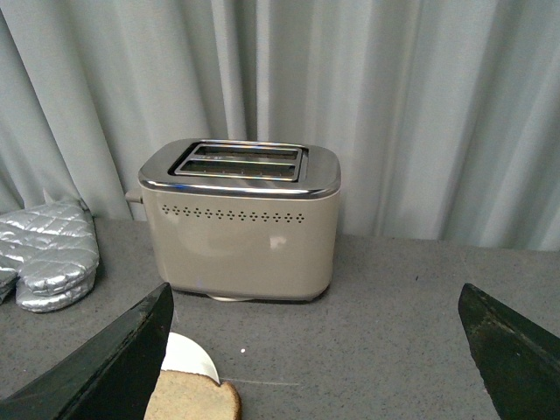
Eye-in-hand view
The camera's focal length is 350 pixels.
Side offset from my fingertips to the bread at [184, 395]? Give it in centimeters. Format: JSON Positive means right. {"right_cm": -10.5}
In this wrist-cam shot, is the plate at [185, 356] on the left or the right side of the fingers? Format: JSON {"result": "left"}
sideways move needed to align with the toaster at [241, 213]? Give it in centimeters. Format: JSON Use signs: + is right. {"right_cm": -5.3}
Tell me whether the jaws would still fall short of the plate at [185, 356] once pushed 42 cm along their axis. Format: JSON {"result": false}
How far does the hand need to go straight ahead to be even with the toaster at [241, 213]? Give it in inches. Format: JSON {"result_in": 10.7}
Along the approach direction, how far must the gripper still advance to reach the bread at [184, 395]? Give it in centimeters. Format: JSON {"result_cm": 13.4}
